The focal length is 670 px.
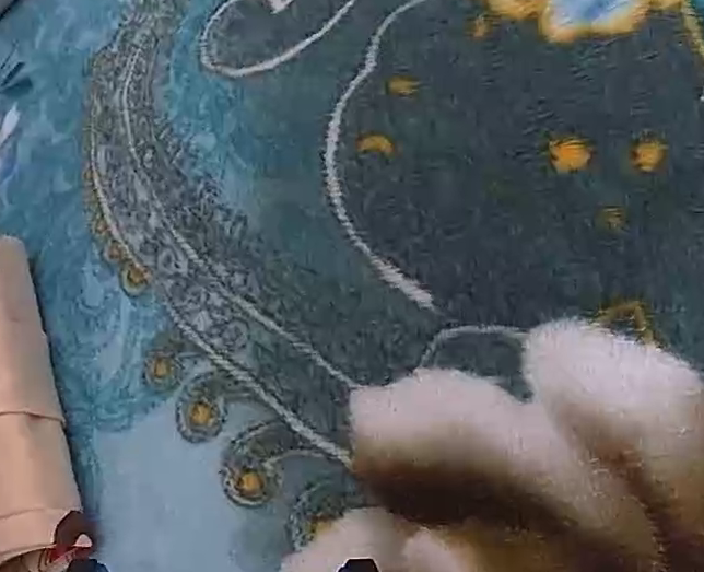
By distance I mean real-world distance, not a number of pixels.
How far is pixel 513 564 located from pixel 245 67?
182 millimetres

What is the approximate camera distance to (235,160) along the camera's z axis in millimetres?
221

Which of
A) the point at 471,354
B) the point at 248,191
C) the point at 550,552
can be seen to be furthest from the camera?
the point at 248,191

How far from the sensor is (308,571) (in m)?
0.166

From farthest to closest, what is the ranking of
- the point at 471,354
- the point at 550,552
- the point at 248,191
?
the point at 248,191 → the point at 471,354 → the point at 550,552

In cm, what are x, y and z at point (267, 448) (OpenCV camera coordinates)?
(-2.4, 4.6, 18.4)

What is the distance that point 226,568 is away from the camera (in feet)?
0.592

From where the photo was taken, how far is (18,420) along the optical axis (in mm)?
216

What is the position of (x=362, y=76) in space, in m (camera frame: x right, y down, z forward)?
(0.005, -0.065, 0.200)

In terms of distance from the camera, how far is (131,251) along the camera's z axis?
24.0cm

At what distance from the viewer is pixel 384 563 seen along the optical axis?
0.155 metres

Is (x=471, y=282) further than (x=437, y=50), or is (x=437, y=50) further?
(x=437, y=50)

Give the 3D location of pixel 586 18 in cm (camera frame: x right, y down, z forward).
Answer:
(6.5, -7.3, 16.4)

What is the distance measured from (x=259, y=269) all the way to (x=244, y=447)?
5.4cm

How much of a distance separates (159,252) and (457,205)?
11.3cm

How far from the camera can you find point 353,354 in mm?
178

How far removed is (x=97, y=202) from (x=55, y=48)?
11.8 cm

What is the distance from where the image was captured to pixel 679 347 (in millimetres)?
134

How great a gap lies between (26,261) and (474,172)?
0.192m

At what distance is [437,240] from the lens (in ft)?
0.570

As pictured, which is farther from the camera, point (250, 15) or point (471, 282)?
point (250, 15)

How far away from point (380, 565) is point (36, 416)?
0.142 meters

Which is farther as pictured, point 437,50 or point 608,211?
point 437,50
